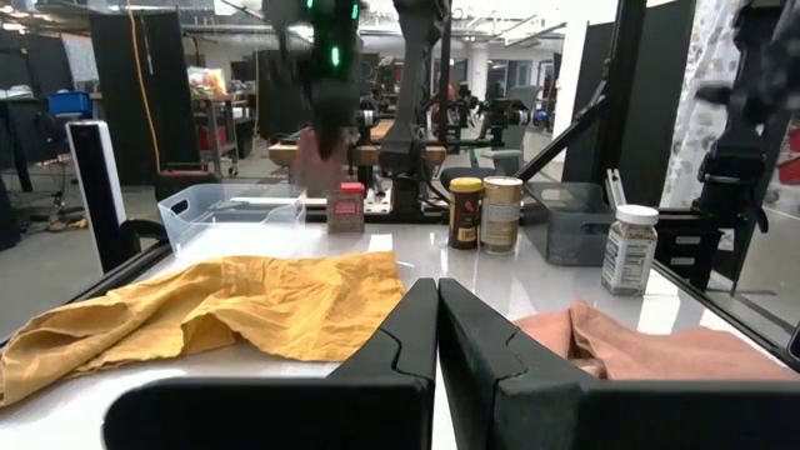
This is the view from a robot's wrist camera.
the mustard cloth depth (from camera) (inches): 17.9
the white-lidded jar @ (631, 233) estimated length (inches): 4.4
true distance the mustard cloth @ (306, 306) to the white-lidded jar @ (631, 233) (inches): 15.3
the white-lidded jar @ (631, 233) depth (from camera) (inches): 18.8
